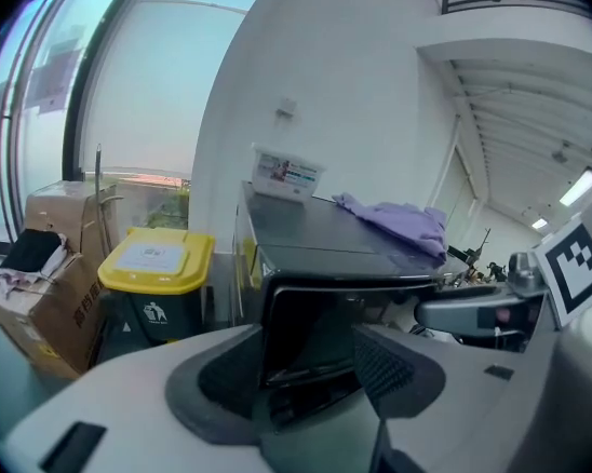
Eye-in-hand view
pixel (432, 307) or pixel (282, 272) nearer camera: pixel (282, 272)
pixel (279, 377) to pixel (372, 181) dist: 128.0 cm
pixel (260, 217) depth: 14.9 cm
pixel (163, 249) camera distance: 49.8 cm
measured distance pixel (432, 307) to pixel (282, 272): 14.7 cm
